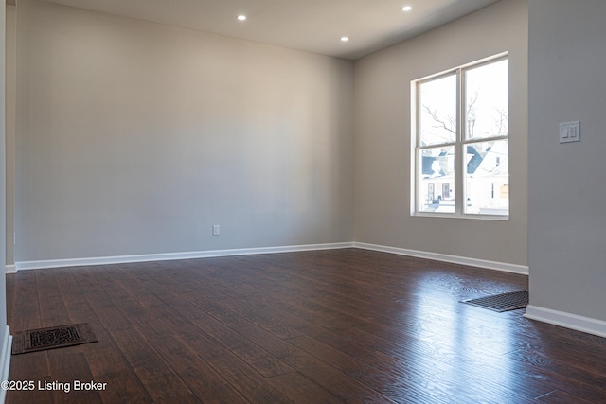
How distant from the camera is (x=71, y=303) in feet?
10.3

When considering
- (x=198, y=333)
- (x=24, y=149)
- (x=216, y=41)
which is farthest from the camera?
(x=216, y=41)

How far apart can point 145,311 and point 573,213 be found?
8.94 feet

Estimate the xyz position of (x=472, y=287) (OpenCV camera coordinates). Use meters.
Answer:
(1.45, 0.73, 3.74)

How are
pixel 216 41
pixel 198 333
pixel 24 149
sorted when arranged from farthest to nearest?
pixel 216 41 → pixel 24 149 → pixel 198 333

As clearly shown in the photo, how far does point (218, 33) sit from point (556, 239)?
456 cm

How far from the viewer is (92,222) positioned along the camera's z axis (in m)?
4.84

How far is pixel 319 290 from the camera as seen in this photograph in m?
3.57

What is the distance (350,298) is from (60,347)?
6.32 feet

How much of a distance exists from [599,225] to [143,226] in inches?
175

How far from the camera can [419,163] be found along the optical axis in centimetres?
570

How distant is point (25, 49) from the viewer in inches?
177

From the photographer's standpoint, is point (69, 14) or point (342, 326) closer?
point (342, 326)

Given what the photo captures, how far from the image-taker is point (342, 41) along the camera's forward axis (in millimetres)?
5809

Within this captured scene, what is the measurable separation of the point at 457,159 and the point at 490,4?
169cm

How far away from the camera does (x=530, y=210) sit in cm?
275

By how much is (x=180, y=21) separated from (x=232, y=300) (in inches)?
140

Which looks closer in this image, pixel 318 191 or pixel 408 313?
pixel 408 313

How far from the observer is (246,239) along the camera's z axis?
19.1 feet

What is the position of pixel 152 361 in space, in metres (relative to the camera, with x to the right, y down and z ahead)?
(-0.69, 0.74, 2.02)

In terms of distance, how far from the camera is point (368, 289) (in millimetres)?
3600

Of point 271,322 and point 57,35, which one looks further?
point 57,35

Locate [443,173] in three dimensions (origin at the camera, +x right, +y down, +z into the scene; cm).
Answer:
(173, -35, 537)
